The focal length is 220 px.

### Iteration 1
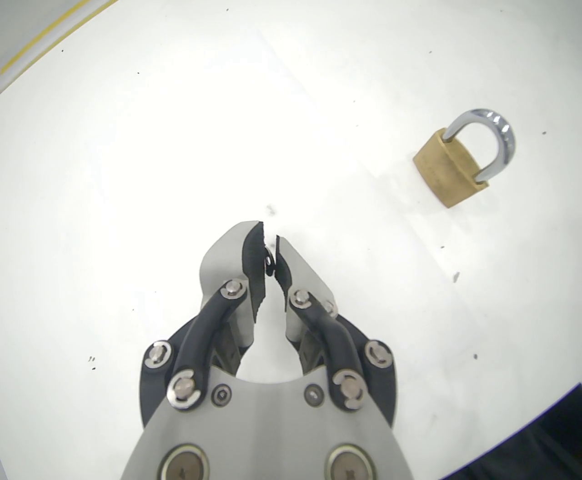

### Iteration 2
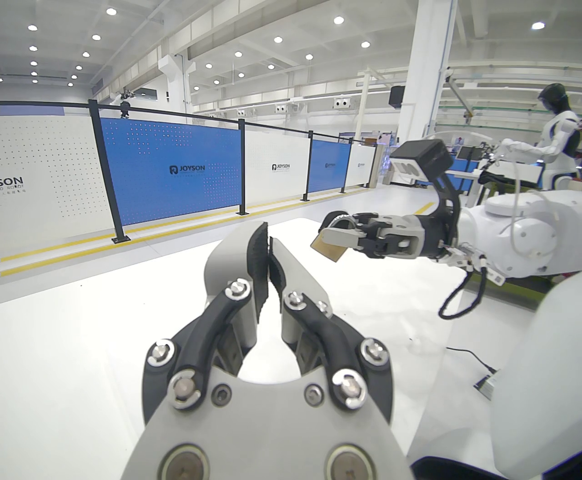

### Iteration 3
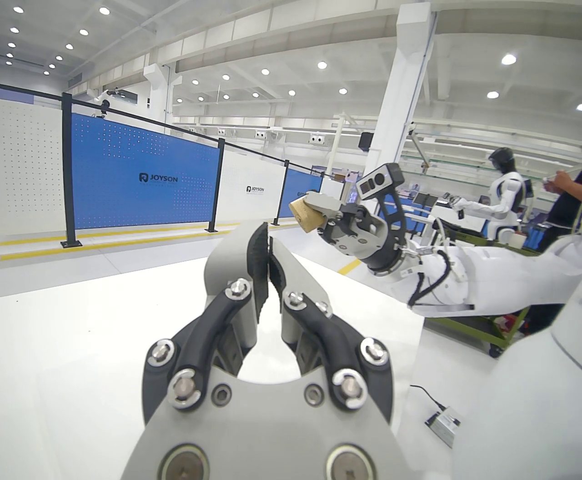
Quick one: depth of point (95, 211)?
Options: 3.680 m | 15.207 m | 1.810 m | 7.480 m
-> 1.810 m
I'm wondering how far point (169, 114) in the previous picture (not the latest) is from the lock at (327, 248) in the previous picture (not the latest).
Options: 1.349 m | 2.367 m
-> 2.367 m
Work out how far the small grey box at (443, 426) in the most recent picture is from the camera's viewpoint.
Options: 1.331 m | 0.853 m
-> 0.853 m
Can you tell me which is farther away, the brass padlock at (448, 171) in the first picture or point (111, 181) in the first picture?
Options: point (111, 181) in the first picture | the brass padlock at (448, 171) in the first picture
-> point (111, 181) in the first picture
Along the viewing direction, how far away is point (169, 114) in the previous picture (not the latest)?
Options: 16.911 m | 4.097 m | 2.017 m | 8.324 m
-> 2.017 m
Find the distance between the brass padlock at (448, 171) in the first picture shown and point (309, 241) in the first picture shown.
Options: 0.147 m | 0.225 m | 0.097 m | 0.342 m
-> 0.097 m
